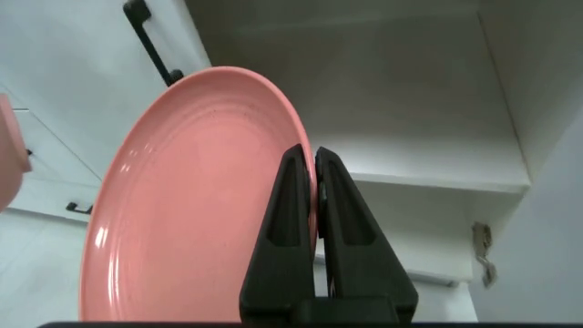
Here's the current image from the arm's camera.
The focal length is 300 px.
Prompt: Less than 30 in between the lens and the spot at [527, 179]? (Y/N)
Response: Y

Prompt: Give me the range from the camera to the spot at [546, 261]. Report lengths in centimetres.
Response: 31.8 cm

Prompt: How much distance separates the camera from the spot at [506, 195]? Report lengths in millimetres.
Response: 408 mm

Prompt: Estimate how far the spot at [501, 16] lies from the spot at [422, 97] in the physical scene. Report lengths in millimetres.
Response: 177 mm

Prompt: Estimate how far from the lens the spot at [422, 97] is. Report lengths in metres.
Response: 0.486 m

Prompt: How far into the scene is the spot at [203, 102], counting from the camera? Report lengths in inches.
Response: 6.6 in

